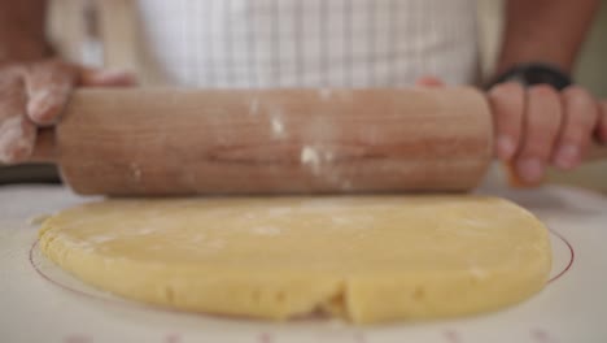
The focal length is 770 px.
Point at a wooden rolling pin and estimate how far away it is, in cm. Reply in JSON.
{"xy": [273, 143], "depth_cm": 46.1}
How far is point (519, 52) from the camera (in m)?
0.720
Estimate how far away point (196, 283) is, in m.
0.348
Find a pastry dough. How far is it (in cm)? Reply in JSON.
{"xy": [309, 255], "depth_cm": 36.6}
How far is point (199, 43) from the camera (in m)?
0.612
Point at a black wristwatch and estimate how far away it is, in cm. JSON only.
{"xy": [535, 76], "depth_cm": 57.8}
